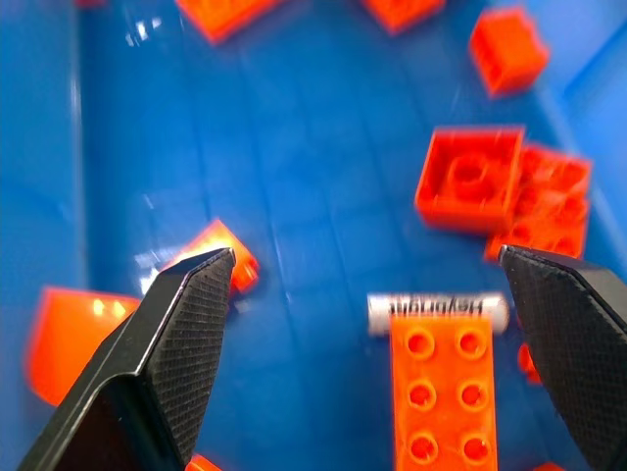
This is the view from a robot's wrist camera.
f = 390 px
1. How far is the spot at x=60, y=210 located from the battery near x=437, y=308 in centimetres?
Around 15.0 cm.
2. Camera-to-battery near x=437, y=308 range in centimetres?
Around 13.1 cm.
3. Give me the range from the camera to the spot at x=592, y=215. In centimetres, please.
Around 14.2 cm.
